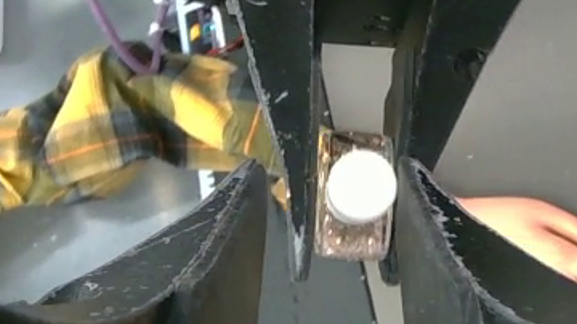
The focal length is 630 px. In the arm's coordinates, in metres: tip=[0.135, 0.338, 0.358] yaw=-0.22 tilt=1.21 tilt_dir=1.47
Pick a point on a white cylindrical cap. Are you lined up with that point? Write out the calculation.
White cylindrical cap: pixel (359, 182)
Going straight down, the gripper lands at: (477, 257)
Gap right in the picture ≈ 0.007 m (measured parallel to the ground, though from here the point appears left of the landing spot)
Gap up in the picture ≈ -0.003 m
Picture right, in the arm's axes = (cos(yaw), sin(yaw)) = (cos(-0.22), sin(-0.22)) = (0.976, -0.218)
Picture up, in the arm's axes = (-sin(yaw), cos(yaw)) = (0.218, 0.976)
Move = gap right × picture right + gap up × picture up = 0.007 × (0.976, -0.218) + (-0.003) × (0.218, 0.976) = (0.006, -0.004) m
Target = tip + move = (0.135, 0.338) + (0.006, -0.004) = (0.141, 0.334) m
Distance to move = √(0.006² + (-0.004)²) = 0.007 m
Lined up (within 0.02 m)? 0.007 < 0.02, so yes
